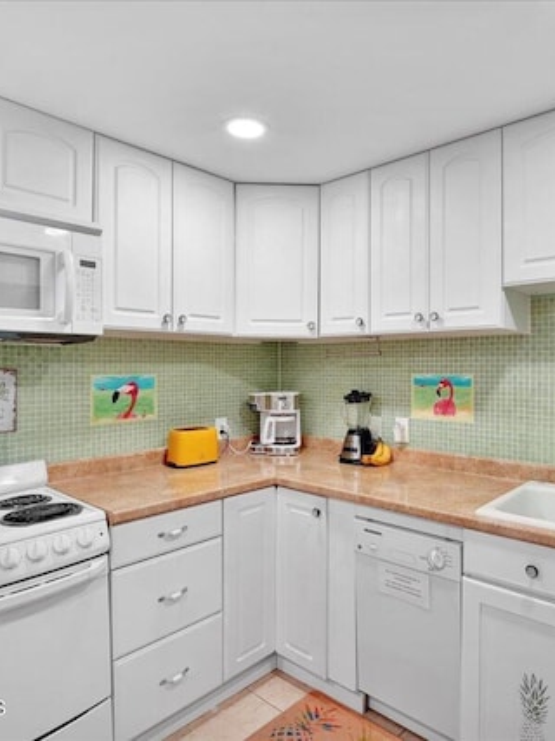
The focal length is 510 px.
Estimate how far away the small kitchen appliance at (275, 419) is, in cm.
272.7
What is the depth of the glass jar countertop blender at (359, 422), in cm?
252.9
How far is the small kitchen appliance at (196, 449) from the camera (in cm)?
240.0
